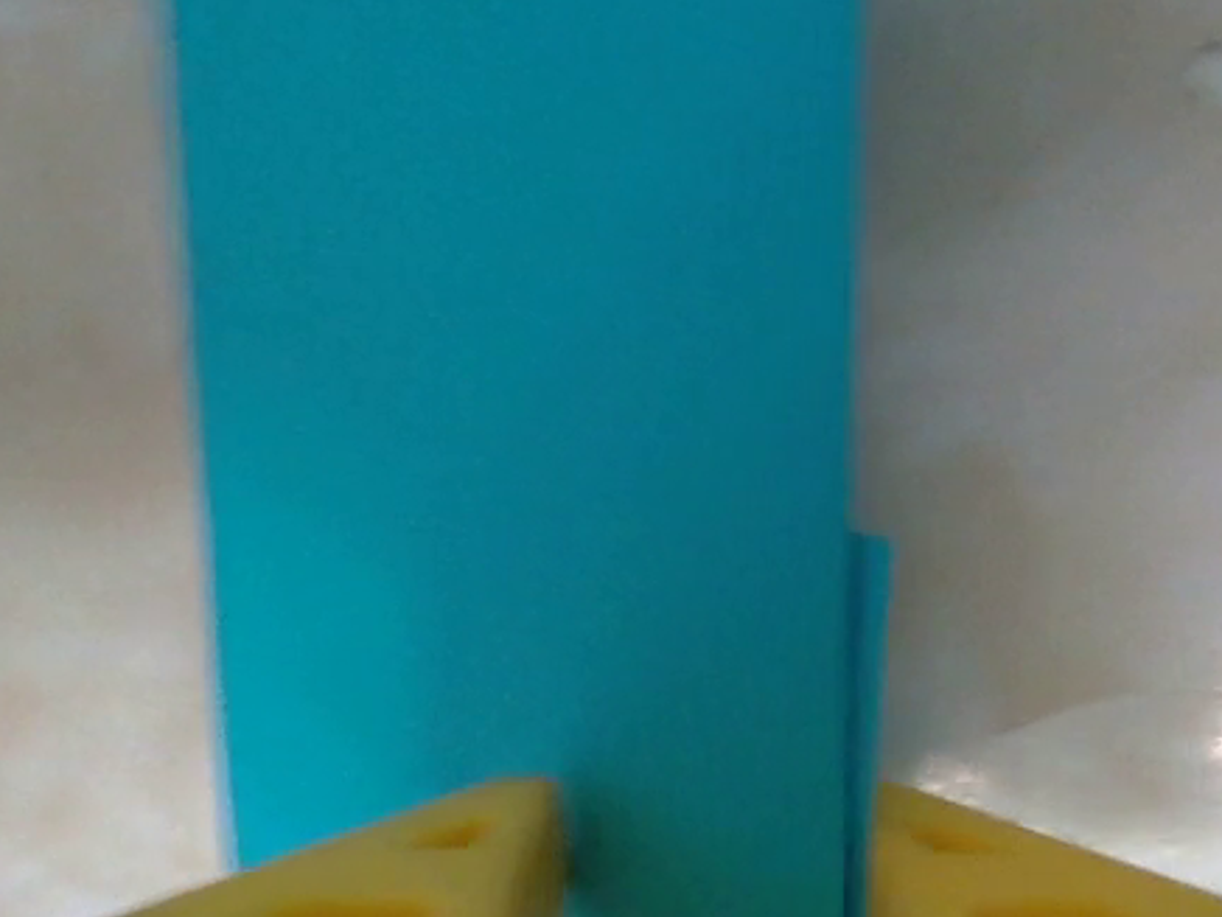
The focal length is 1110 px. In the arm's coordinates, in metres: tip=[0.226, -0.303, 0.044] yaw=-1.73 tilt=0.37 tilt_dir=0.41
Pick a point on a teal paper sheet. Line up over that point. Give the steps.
Teal paper sheet: at (519, 4)
Going straight down, the gripper lands at: (700, 835)
Error right in the picture: about -0.016 m
Error up in the picture: about 0.069 m
Picture right, in the arm's axes = (cos(yaw), sin(yaw)) = (cos(-1.73), sin(-1.73)) = (-0.159, -0.987)
Picture up, in the arm's axes = (-sin(yaw), cos(yaw)) = (0.987, -0.159)
Move = error right * picture right + error up * picture up = -0.016 * (-0.159, -0.987) + 0.069 * (0.987, -0.159) = (0.071, 0.005) m
New position = tip + move = (0.226, -0.303) + (0.071, 0.005) = (0.297, -0.298) m
Length of the move = sqrt(0.071^2 + 0.005^2) = 0.071 m
Lined up already (within 0.02 m)? 0.071 >= 0.02, so no
